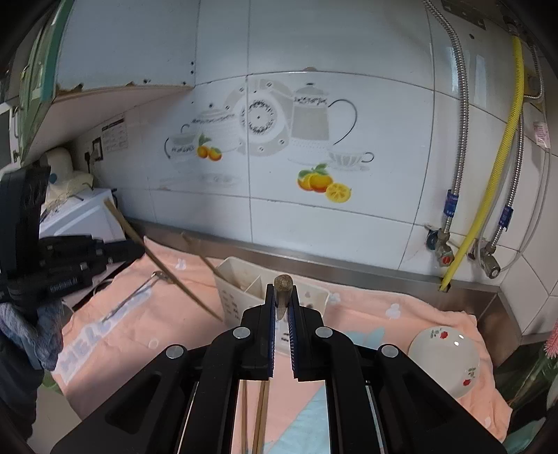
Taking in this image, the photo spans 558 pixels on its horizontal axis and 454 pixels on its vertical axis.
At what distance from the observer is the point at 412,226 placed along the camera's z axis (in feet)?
1.14

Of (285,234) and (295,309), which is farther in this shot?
(285,234)

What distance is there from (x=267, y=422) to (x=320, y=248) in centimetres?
34.8

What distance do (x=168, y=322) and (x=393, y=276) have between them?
0.49m

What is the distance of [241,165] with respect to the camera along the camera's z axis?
40.5 cm

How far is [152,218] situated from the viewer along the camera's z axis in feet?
1.90

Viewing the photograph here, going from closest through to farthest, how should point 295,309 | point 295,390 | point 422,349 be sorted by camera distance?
point 295,309 → point 295,390 → point 422,349

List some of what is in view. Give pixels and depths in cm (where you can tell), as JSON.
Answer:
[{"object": "floral dish", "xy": [450, 356]}, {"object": "metal utensil", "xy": [160, 275]}, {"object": "white utensil holder", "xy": [237, 290], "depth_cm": 32.7}, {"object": "towel-covered counter", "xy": [419, 311], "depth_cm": 37.4}]

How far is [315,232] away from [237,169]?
0.659 ft

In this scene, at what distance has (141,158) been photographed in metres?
0.48

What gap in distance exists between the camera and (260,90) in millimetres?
317

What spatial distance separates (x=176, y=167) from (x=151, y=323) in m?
0.37

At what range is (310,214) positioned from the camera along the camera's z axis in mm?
411

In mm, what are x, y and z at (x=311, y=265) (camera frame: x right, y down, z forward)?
(67, 58, 437)

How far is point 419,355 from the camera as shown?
314 millimetres

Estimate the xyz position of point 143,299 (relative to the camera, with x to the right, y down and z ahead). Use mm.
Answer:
(-339, 156, 445)

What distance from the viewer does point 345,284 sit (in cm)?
42.8

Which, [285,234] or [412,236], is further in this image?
[285,234]
